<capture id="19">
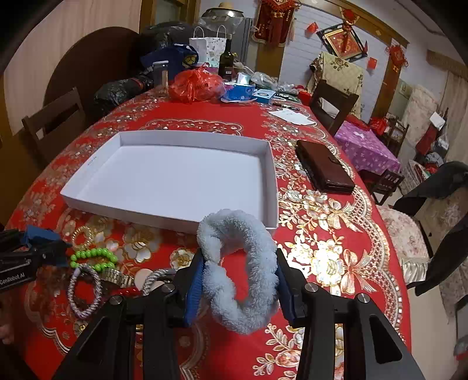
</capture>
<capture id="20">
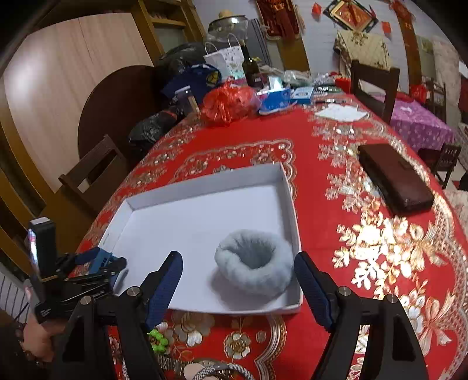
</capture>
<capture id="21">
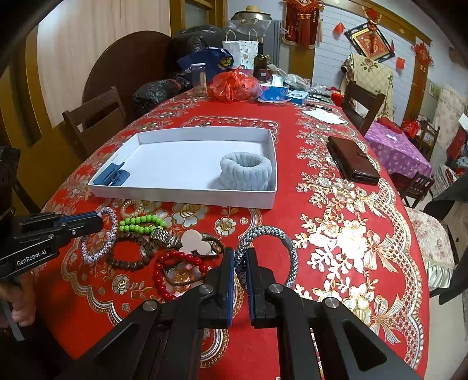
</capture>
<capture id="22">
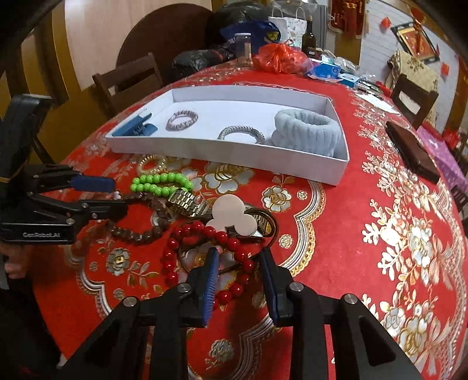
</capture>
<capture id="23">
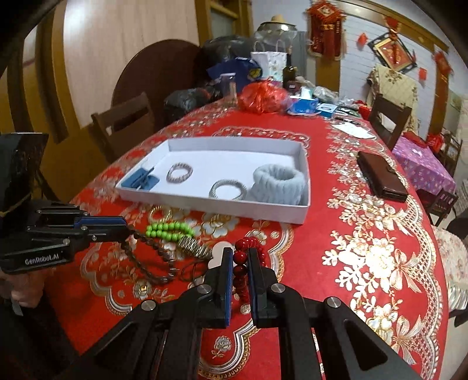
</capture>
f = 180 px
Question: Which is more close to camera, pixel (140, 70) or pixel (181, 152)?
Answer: pixel (181, 152)

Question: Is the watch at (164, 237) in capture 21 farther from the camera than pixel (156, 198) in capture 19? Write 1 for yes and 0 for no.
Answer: 0

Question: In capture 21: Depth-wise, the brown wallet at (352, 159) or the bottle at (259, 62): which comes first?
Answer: brown wallet

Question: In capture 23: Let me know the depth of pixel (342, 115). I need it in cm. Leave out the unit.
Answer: 67.1

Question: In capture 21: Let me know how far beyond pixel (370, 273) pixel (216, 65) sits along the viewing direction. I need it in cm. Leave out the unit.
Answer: 54.6

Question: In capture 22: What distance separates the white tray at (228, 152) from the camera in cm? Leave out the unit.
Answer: 17.9

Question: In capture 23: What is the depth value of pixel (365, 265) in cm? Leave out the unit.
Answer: 17.6

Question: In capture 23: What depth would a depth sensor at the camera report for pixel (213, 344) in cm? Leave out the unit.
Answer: 13.6

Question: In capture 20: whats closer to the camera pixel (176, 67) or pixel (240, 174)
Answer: pixel (240, 174)

